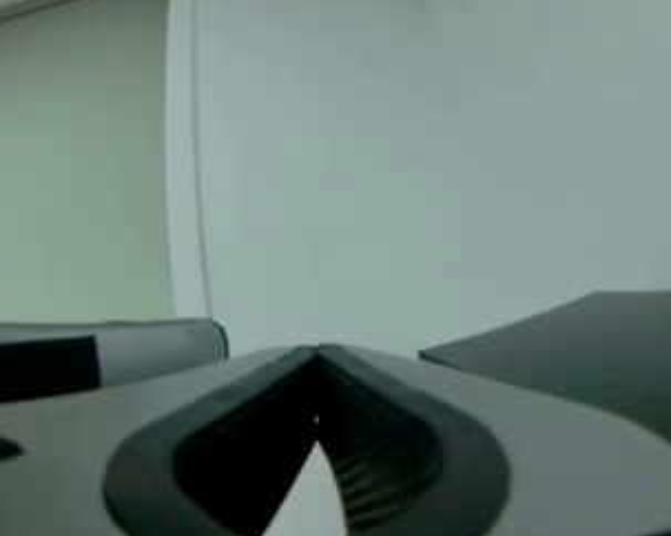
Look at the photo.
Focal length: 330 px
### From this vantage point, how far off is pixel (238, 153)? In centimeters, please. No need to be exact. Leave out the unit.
97

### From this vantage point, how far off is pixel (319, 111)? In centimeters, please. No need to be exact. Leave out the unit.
99

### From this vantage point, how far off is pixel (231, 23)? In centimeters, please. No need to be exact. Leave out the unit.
94

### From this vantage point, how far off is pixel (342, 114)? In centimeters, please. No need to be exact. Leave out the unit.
100

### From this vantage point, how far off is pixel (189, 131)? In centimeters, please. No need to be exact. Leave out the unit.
94

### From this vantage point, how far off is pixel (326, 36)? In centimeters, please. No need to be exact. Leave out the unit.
99

